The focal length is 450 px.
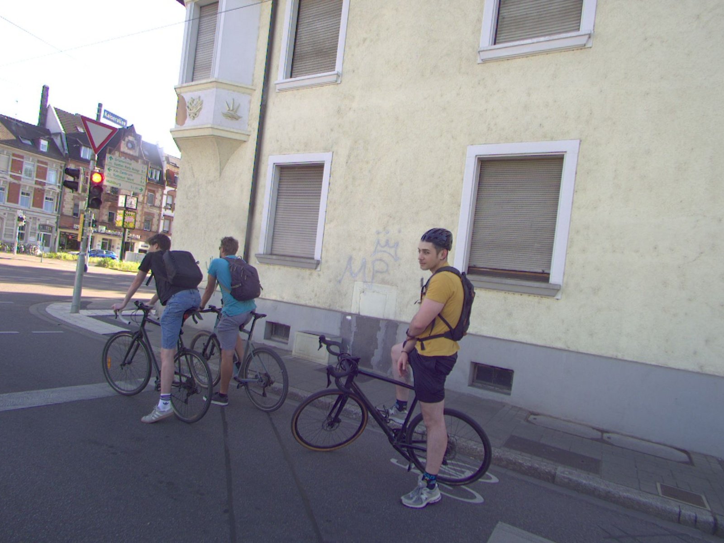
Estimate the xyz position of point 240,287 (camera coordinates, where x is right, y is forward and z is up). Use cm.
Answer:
(-134, 488, -16)

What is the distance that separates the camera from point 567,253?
20.2 ft

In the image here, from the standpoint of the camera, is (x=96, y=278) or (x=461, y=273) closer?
(x=461, y=273)

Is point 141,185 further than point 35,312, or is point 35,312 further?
point 141,185

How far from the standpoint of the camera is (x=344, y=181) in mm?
7960

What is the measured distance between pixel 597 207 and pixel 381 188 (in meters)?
3.25

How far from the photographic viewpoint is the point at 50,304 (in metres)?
10.8

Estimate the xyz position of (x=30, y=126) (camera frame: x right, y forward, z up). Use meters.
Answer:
(-40.89, 53.96, 17.11)

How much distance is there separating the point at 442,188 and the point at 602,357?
3.21 metres

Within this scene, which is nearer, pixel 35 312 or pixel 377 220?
pixel 377 220

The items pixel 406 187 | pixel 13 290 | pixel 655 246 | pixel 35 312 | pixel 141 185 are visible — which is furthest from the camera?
pixel 13 290

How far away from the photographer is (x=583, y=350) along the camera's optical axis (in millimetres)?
5983

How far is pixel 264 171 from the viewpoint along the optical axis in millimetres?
8939

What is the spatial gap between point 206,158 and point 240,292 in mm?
5787

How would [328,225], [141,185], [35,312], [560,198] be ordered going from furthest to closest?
[141,185], [35,312], [328,225], [560,198]

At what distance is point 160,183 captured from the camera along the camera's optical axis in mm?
65174

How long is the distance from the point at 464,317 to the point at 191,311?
2.66 meters

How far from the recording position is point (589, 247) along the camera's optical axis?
6055 millimetres

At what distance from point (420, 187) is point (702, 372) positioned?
14.3ft

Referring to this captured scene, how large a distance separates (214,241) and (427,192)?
15.9 feet

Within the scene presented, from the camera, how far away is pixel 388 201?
7549mm

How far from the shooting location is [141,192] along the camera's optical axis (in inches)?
431

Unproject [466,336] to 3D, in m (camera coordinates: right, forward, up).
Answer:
(0.76, 3.29, -0.46)
